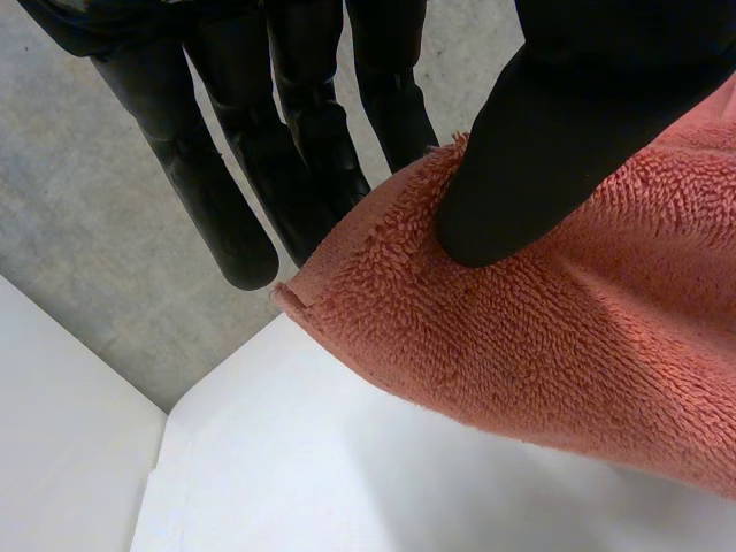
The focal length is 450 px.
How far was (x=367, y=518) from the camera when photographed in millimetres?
298

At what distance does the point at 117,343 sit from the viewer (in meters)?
0.685

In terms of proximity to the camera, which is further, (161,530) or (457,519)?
(161,530)

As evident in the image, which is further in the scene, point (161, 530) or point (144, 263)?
point (144, 263)

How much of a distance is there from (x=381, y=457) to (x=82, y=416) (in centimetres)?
42.0

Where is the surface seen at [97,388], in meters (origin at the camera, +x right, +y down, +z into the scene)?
(-0.372, 0.148, 0.612)

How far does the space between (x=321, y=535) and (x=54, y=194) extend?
579 millimetres

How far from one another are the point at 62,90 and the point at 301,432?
21.41 inches

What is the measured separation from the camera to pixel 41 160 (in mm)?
599

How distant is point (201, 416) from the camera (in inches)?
23.94

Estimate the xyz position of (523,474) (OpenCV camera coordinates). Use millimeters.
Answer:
(88, 110, 254)

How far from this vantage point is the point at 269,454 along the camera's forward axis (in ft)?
1.404

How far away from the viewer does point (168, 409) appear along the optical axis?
730mm

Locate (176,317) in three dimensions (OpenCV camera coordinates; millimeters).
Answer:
(-300, 59, 700)

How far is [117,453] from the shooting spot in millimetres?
548

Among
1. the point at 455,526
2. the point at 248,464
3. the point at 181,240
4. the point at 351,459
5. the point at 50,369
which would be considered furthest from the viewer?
the point at 181,240

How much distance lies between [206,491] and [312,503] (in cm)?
16.5

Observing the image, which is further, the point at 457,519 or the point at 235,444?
the point at 235,444

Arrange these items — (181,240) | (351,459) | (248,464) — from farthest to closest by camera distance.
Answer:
(181,240), (248,464), (351,459)

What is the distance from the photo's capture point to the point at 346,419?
39.6 centimetres

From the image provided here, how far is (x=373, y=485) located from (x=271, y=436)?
0.551 feet

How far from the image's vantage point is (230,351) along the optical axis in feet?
2.420

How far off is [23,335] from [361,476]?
496 mm
